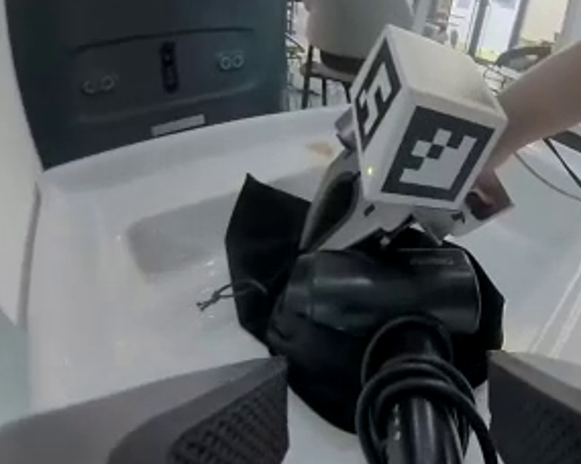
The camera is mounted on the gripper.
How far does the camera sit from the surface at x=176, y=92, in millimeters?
537 mm

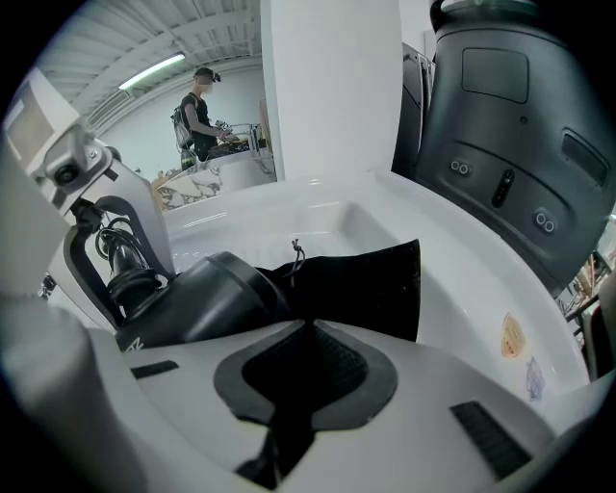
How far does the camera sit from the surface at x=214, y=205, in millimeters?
199 mm

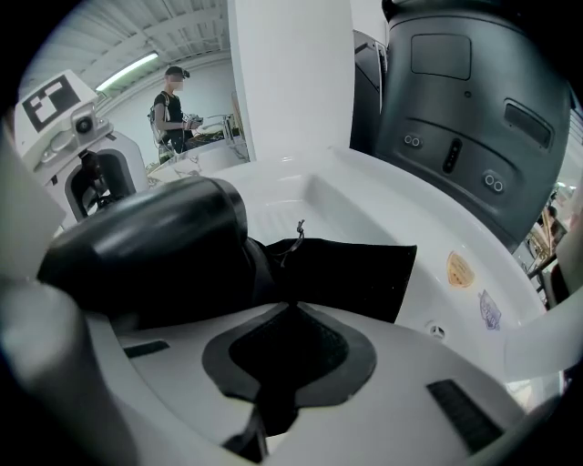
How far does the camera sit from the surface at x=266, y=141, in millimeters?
241 mm

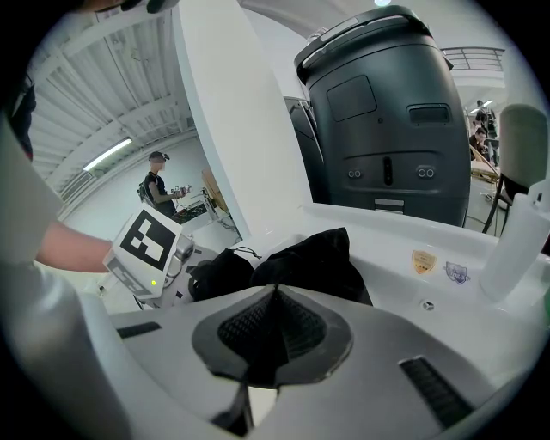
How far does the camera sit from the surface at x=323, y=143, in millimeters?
473 mm

